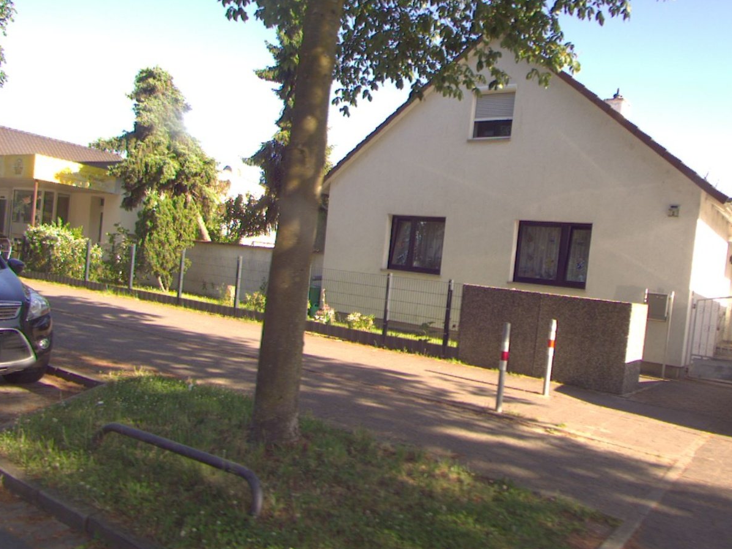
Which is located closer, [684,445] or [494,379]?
[684,445]

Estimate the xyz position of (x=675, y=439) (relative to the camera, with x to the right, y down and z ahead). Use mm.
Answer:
(3209, 1642, 5840)

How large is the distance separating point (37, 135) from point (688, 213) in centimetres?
3844

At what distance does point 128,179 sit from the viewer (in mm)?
19059

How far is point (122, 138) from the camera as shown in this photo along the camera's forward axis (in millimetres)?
19089

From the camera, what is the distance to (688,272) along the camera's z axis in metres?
9.93

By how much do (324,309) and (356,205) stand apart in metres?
2.76

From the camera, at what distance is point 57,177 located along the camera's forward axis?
65.5 ft

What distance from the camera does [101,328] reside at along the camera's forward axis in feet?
34.8

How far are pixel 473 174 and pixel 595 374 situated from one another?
5.83m

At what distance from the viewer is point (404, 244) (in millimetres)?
14510

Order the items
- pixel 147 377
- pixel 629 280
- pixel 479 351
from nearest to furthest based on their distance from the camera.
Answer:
pixel 147 377
pixel 479 351
pixel 629 280

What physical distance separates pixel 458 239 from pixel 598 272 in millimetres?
3167

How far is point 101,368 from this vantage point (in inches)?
290

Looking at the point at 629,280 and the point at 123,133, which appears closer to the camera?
the point at 629,280

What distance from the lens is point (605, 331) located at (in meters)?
8.13

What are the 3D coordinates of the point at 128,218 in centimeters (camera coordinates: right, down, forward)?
(-786, -179, 2170)

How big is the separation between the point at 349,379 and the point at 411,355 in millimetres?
2566

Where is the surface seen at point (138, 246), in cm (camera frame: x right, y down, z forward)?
(-611, -71, 1748)

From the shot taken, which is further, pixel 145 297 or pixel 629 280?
pixel 145 297

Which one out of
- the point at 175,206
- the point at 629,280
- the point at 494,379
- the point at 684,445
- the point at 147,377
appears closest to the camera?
the point at 684,445

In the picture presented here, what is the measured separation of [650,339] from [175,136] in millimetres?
15033

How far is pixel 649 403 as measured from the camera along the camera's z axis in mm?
7625
